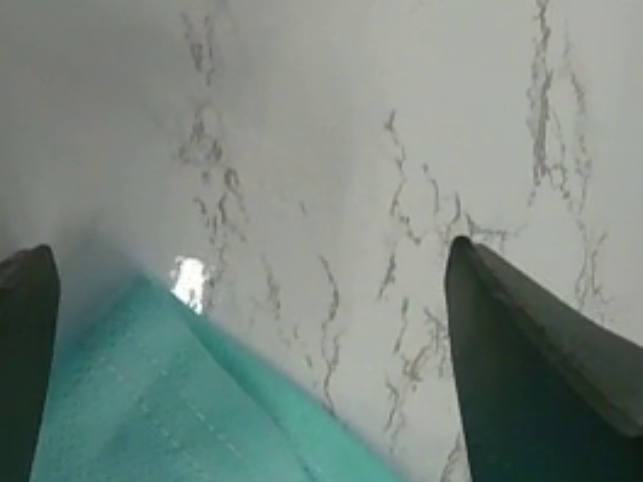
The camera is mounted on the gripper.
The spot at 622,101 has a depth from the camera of 254 mm.
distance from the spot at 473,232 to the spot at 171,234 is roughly 83 mm
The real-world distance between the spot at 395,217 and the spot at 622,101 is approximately 84 mm.
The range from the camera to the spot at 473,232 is 227 mm.
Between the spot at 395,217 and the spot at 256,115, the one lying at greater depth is the spot at 395,217.
